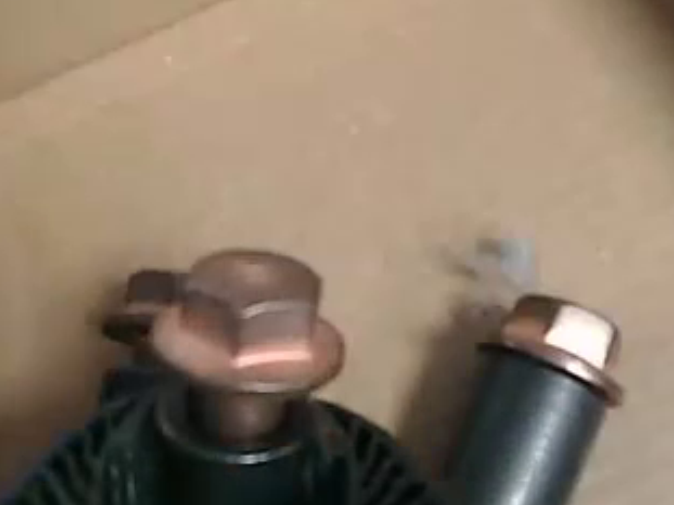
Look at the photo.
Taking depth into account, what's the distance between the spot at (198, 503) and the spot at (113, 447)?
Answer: 1.2 cm
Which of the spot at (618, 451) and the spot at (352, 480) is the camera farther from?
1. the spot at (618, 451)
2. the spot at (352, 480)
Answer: 1.
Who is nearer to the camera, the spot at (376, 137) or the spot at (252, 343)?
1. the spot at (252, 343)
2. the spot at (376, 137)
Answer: 1.
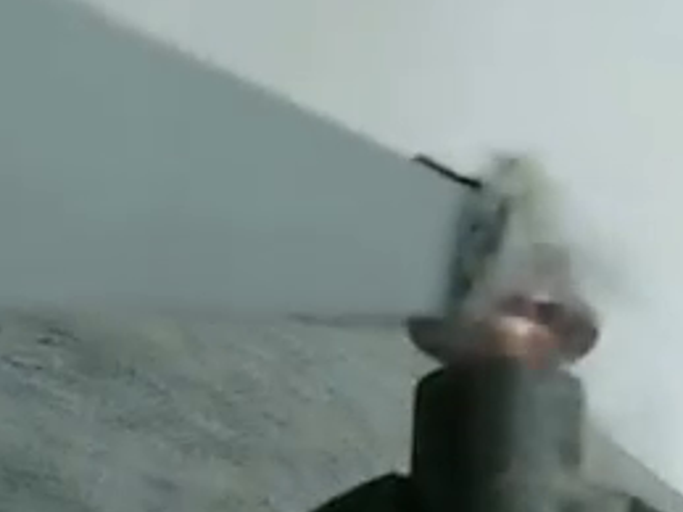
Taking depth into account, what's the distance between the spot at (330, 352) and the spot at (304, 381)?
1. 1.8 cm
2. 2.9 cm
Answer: 2.
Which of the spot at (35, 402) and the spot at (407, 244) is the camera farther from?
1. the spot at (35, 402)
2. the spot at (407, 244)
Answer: 1.
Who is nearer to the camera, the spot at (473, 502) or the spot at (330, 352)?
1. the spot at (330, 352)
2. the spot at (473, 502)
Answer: 2.
